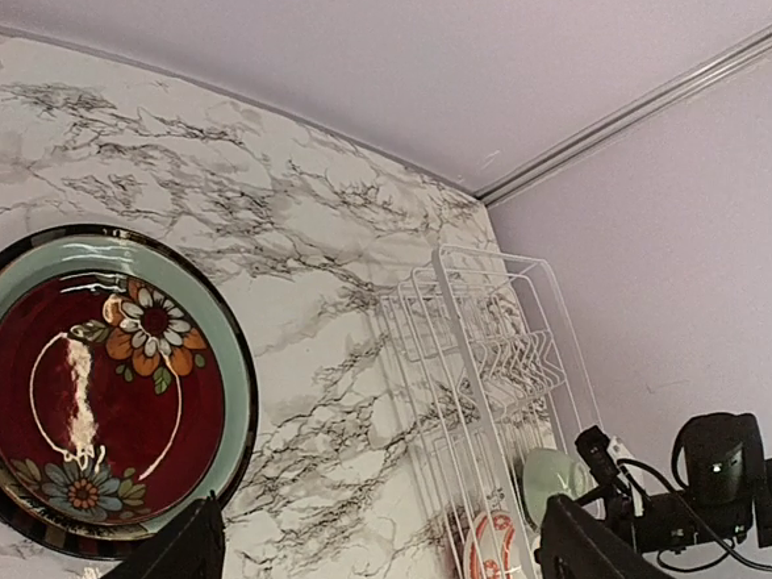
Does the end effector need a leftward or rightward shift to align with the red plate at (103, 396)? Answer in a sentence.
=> Horizontally, the red plate is offset from the gripper to the left.
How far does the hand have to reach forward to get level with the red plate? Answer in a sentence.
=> Only counting the approach direction, the red plate is forward of the fingertip plane by 12.3 centimetres.
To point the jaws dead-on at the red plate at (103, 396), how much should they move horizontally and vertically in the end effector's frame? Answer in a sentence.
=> To center the red plate at (103, 396) on the tool axis, the gripper moves 17.0 centimetres left and 6.8 centimetres down.
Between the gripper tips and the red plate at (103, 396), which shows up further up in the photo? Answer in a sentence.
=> In the photo, the red plate at (103, 396) appears further up.
